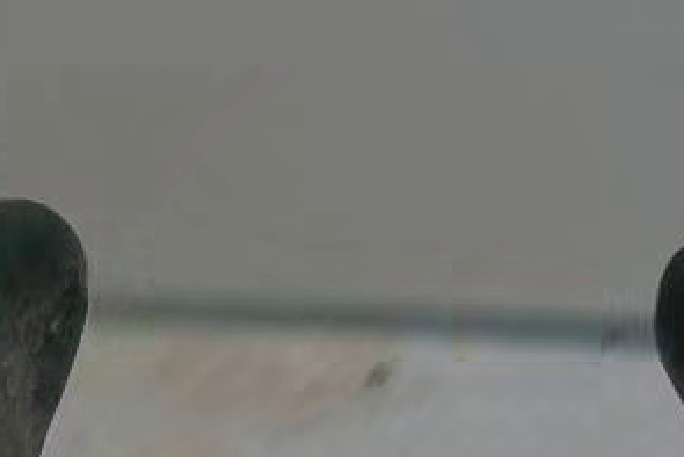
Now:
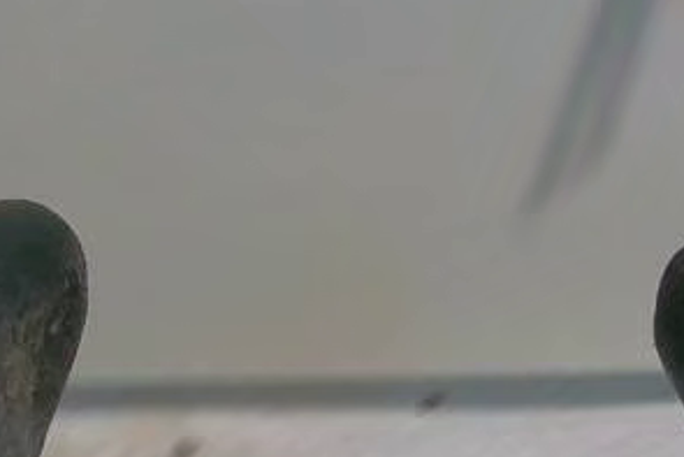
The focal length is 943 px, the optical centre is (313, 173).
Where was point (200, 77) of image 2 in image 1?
[428, 21]
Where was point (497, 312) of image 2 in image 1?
out of view
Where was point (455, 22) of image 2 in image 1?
out of view
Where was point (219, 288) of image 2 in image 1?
[429, 221]
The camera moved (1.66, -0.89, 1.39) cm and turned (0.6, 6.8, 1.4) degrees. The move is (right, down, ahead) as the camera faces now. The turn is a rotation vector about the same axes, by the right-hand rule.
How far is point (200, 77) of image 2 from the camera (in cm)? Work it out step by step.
Match in image 1: (428, 21)
Lens distortion: small
With the camera's turn undone = (428, 21) rotated by (-0.6, -6.8, -1.4) degrees = (312, 31)
Disparity in x = 312 − 200 = 112 px
Pixels from centre = 312 − 313 = -1 px
Depth = (focal length × move right − pixels from centre × move ahead) / disparity = (943 × 1.66 − (-1) × 1.39) / 112 = (1565.38 − (-1.39)) / 112 = 1566.77 / 112 = 14.0 cm
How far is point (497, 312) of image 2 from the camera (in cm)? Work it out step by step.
Match in image 1: out of view, so can't triangulate
Depth ≈ 17.8 cm
